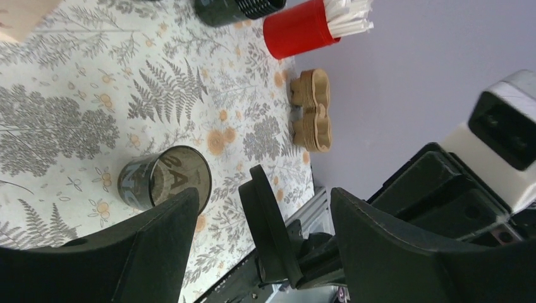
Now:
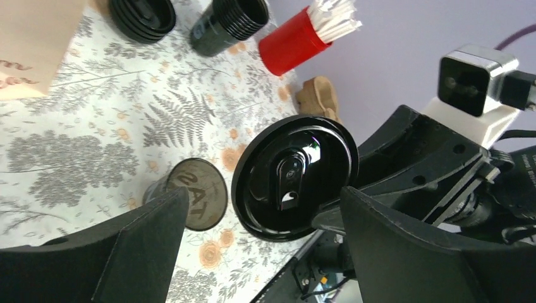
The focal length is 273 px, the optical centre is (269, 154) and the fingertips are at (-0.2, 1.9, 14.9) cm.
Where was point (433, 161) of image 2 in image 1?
[438, 222]
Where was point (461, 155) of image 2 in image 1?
[472, 221]
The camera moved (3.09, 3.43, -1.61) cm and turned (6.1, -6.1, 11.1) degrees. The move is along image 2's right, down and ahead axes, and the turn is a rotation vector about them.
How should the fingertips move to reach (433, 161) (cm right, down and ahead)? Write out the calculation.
Match in image 1: (438, 222)
Lens distortion: small
Without the rotation = (438, 222) rotated by (-6.1, 6.1, -11.1) degrees = (501, 219)
Shift in x = 501 - 433 = 68 px
Pixels from centre = 501 - 269 = 232 px
Depth = (focal length × move right - pixels from centre × move ahead) / shift = (273 × 3.09 - 232 × (-1.61)) / 68 = (843.57 - (-373.52)) / 68 = 1217.09 / 68 = 17.9 cm
Right of the camera ≈ 10.9 cm
Down from the camera ≈ 0.5 cm
Offset = (right, down, depth) - fingertips = (10.9, 0.5, 17.9) - (-0.2, 1.9, 14.9) = (11.1, -1.4, 3.0) cm
Would closing now pinch that exact spot? no
